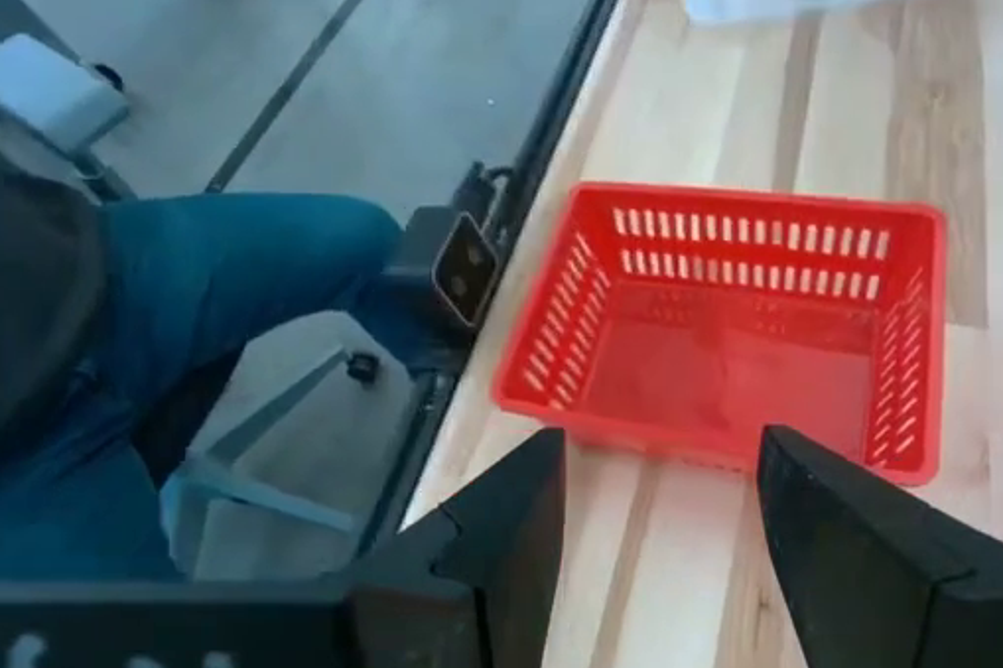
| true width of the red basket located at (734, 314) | 14.9 cm |
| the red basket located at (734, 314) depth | 29.4 cm |
